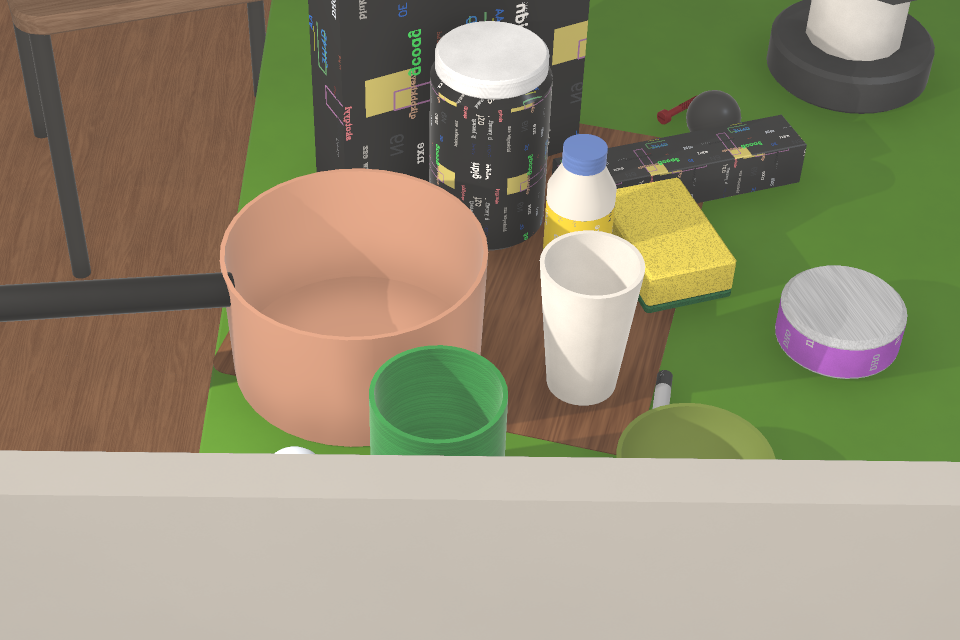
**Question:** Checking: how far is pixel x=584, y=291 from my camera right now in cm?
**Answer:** Around 107.5 cm.

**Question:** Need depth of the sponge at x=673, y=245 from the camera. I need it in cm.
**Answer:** The sponge at x=673, y=245 sits about 115.0 cm away.

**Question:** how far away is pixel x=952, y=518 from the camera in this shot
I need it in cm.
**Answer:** The camera is 55.7 cm from pixel x=952, y=518.

